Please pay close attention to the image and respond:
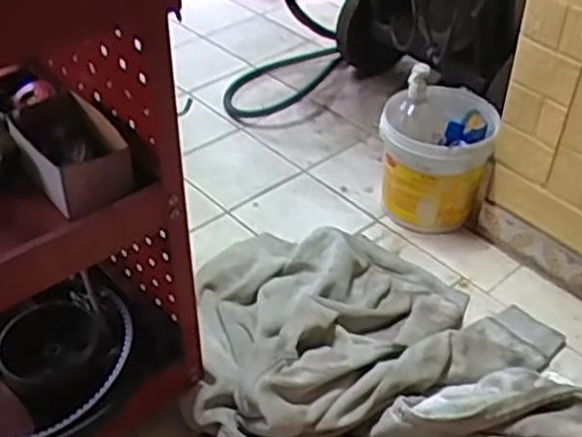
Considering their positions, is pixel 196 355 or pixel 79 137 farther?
pixel 196 355

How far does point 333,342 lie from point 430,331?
0.152 meters

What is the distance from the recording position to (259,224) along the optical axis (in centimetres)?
129.0

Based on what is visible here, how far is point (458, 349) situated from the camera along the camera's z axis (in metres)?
1.057

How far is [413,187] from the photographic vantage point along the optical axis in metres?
1.239

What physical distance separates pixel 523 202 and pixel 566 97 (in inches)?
8.31

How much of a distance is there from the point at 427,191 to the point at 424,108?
134 mm

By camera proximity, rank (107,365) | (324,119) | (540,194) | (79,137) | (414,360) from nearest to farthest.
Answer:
(79,137)
(107,365)
(414,360)
(540,194)
(324,119)

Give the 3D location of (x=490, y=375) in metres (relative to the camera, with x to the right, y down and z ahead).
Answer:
(0.271, 0.214, 1.038)

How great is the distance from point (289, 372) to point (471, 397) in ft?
0.811

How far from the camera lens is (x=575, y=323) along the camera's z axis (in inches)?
45.56

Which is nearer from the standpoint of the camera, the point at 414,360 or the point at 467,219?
the point at 414,360

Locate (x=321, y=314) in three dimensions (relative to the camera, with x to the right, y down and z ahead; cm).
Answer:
(4.1, 12.8, 101.8)

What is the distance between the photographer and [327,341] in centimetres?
101.5

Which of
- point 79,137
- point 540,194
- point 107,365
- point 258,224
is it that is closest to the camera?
point 79,137

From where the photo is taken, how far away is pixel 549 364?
3.582 feet

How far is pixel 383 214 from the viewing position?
131.4cm

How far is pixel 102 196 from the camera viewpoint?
0.803 metres

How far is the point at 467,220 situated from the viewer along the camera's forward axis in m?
1.297

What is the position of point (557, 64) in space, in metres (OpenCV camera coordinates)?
(0.351, -0.203, 1.007)

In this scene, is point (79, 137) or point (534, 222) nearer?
point (79, 137)

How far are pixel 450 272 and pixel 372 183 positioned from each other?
0.233 m

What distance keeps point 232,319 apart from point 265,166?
390mm
